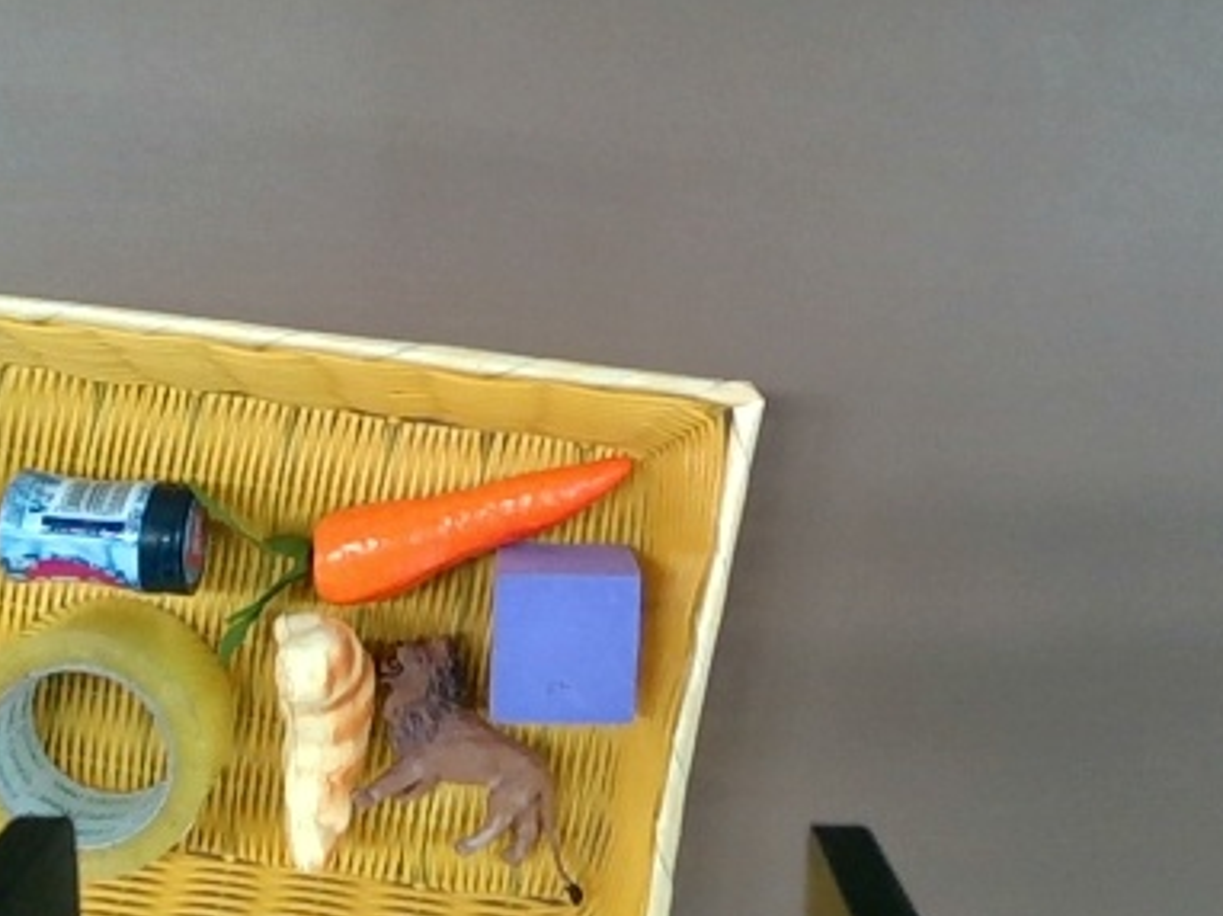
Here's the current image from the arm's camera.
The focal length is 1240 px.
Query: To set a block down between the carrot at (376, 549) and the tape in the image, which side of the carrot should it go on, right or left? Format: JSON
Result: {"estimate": "left"}
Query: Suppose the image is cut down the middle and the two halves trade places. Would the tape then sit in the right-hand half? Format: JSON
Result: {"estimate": "yes"}
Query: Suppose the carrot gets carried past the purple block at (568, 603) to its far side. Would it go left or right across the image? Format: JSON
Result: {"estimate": "right"}
